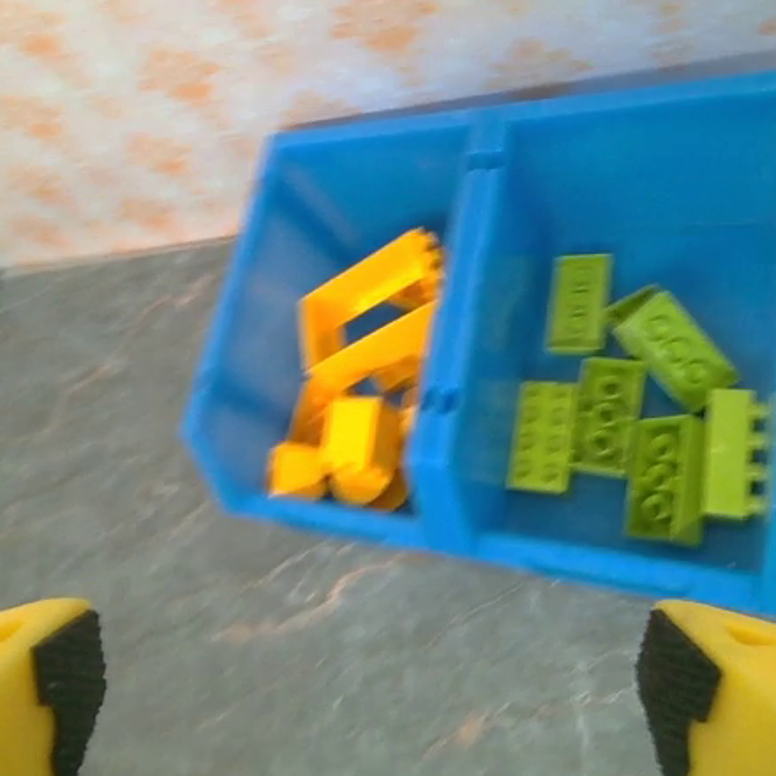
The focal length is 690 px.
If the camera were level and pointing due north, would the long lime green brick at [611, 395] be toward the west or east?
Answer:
east
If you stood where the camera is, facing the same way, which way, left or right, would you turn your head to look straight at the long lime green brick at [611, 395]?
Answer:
right
